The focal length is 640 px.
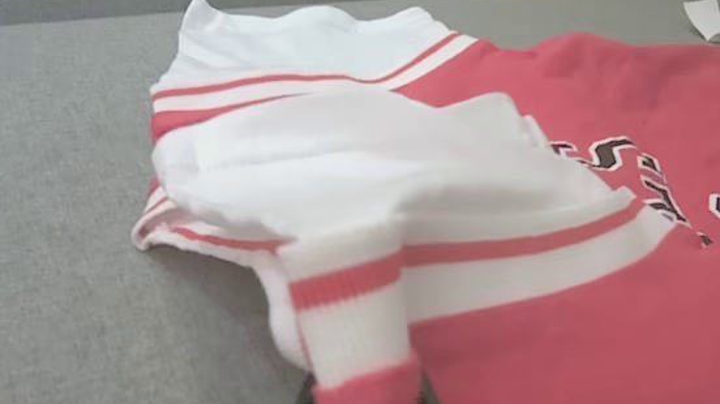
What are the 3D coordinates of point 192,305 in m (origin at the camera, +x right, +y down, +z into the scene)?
(-0.051, 0.031, 0.191)

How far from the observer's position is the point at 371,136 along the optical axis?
7.27 inches

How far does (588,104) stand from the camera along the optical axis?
298mm

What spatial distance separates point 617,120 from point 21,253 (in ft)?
0.807

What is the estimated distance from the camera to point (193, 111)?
0.823 feet

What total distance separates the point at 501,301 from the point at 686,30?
382 millimetres

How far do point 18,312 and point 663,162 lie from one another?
0.816 feet

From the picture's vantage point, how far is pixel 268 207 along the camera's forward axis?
0.157 metres

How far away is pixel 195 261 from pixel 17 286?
0.052 meters

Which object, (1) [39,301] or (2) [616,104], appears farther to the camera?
(2) [616,104]

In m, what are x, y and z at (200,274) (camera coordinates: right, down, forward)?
(-0.050, 0.023, 0.201)

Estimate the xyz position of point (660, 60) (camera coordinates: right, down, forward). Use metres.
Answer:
(0.149, -0.069, 0.331)

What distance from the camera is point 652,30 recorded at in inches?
17.55

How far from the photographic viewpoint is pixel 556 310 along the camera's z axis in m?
0.164

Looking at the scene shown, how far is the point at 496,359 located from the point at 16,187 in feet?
0.574

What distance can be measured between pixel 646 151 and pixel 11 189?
248 millimetres

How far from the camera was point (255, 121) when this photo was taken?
185 mm

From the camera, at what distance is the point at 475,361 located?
14.6cm

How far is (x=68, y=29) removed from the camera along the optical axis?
1.118 feet
